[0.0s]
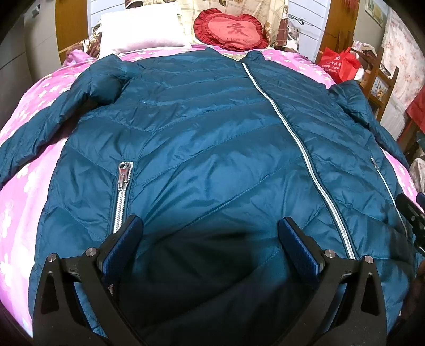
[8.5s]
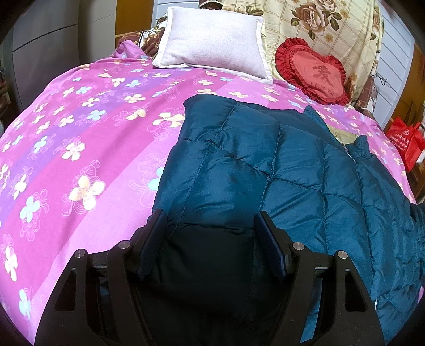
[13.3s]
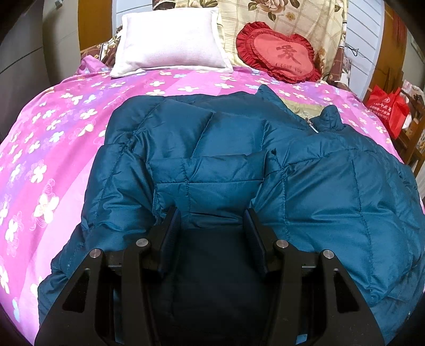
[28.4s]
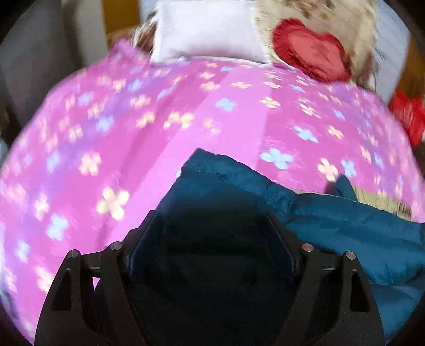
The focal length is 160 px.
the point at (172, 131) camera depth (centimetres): 21.8
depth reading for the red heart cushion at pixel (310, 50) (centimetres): 48.1
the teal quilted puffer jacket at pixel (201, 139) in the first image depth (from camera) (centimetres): 13.5
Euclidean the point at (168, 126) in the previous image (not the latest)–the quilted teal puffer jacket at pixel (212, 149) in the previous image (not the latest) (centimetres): 4.3
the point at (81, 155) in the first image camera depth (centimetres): 11.7
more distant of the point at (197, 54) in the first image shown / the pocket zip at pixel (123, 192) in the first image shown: point at (197, 54) in the first image shown
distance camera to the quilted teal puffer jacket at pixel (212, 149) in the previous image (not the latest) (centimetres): 13.3
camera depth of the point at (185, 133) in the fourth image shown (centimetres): 21.7
